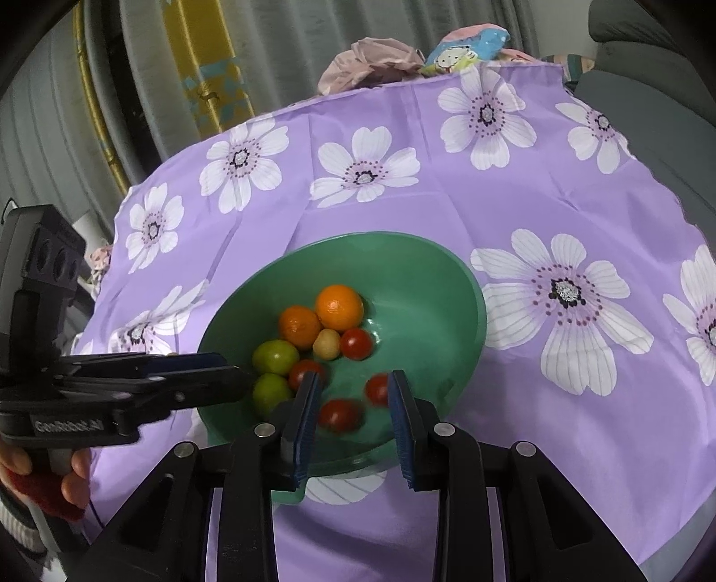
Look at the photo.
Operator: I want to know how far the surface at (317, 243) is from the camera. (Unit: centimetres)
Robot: Approx. 25.2 centimetres.
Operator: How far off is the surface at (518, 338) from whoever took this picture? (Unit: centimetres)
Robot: Approx. 21.7 centimetres.
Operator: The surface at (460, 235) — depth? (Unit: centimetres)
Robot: Approx. 33.6 centimetres.
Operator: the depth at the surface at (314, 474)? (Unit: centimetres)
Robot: Approx. 10.1 centimetres.
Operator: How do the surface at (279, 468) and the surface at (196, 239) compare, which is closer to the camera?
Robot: The surface at (279, 468).
